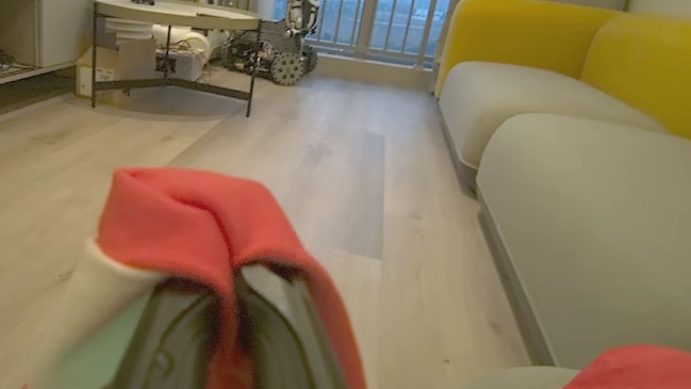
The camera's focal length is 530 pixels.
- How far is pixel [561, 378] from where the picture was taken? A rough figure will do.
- 0.6 m.
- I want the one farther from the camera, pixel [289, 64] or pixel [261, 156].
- Pixel [289, 64].
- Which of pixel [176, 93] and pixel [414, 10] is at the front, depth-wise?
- Pixel [176, 93].
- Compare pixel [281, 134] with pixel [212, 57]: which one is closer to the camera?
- Pixel [281, 134].
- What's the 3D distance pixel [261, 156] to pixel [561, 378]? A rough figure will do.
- 1.5 m.
